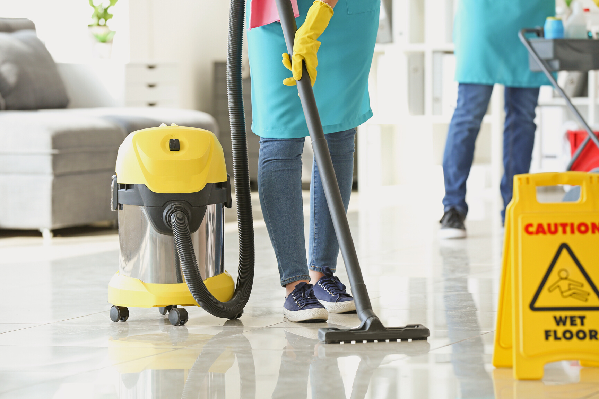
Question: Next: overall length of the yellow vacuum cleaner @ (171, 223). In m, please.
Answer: About 0.54 m, I think.

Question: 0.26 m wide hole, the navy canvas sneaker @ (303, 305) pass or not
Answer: yes

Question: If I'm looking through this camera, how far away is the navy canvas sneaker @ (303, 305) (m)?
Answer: Close to 3.28 m.

